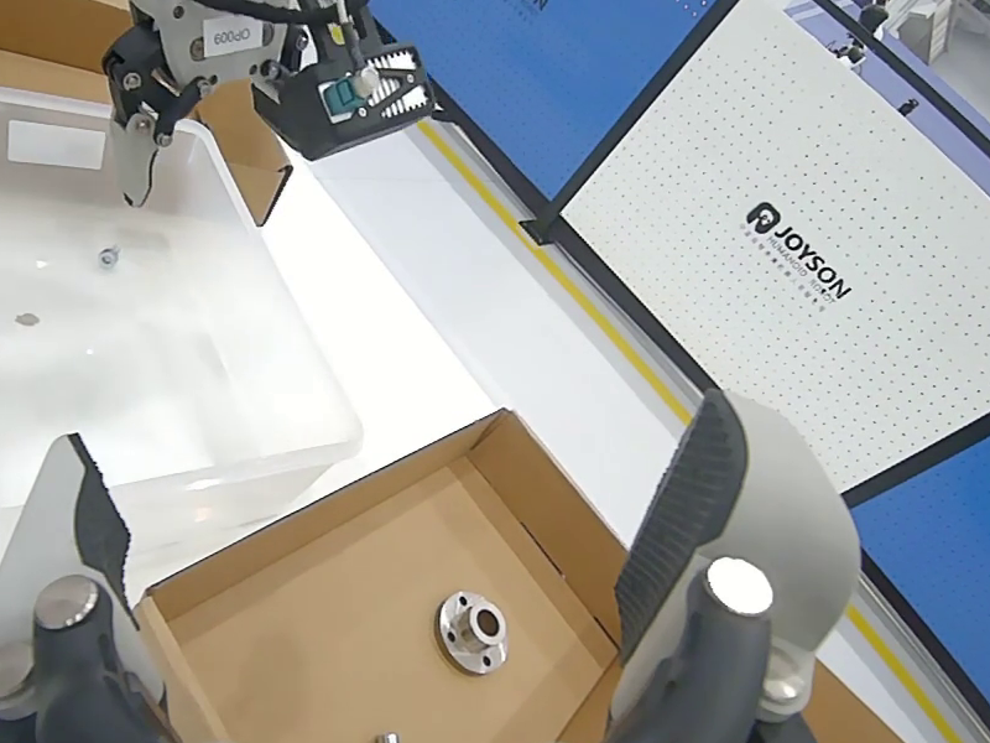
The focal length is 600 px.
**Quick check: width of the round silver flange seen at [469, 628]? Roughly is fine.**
2 in

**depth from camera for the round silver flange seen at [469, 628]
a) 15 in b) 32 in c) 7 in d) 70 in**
a)

